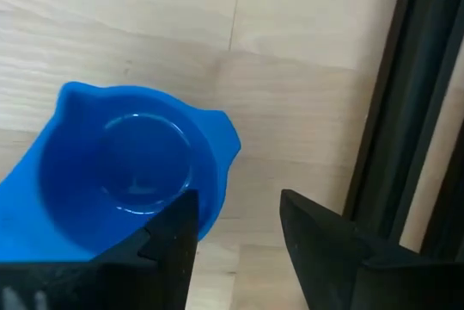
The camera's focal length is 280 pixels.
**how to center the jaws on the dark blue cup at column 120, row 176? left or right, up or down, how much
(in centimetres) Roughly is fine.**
left 5, up 0

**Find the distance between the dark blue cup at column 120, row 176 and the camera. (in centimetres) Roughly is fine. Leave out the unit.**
12

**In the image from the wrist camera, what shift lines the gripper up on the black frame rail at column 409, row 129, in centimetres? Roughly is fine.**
right 8, up 2

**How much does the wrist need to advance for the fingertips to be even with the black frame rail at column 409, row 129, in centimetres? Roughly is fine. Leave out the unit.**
3

